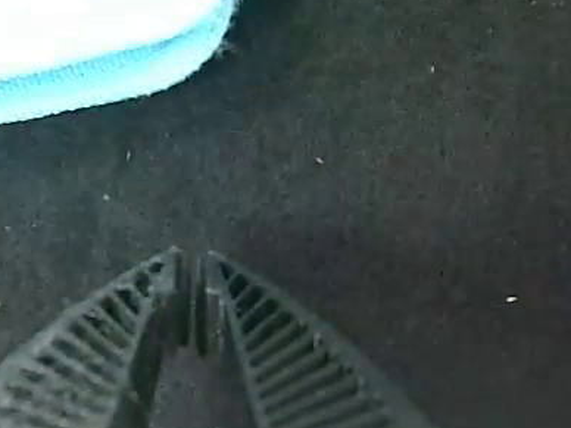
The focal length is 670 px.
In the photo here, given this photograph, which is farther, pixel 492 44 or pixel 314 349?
pixel 492 44

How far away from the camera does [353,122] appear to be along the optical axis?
0.502 feet

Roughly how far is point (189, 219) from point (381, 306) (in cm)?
4.8

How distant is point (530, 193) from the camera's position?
0.152m

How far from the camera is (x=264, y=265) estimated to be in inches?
6.04

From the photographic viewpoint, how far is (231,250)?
154 millimetres

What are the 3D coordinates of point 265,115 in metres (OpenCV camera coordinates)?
(-0.005, -0.023, 0.153)

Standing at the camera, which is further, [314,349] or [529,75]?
[529,75]

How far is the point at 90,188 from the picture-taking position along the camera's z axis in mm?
154

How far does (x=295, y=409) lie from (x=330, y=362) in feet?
0.036

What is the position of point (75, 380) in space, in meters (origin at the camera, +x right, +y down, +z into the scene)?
(-0.031, 0.024, 0.097)

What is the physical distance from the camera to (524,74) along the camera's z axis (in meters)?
0.152

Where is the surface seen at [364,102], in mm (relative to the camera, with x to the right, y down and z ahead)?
(18, -26, 153)

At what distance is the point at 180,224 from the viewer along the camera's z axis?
0.154m

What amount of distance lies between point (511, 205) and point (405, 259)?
0.085 ft

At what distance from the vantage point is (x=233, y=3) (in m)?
0.151

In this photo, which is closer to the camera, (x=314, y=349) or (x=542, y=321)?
(x=314, y=349)

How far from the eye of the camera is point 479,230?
15.2 cm

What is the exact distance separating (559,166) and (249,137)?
2.70 inches

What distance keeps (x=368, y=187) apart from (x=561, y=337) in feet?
0.170

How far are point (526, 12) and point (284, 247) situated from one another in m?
0.076
